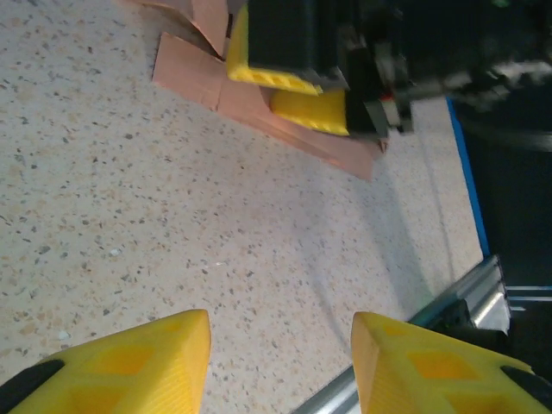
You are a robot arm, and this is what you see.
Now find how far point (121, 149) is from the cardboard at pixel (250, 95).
10.9 centimeters
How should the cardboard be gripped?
Gently, to avoid creasing it
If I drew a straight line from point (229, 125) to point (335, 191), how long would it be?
11.9 centimeters
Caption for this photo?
A gripper with yellow fingers works near a piece of cardboard on a pale speckled surface.
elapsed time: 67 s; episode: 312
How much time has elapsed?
67 seconds
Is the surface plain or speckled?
Speckled
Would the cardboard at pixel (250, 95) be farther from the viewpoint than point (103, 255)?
yes
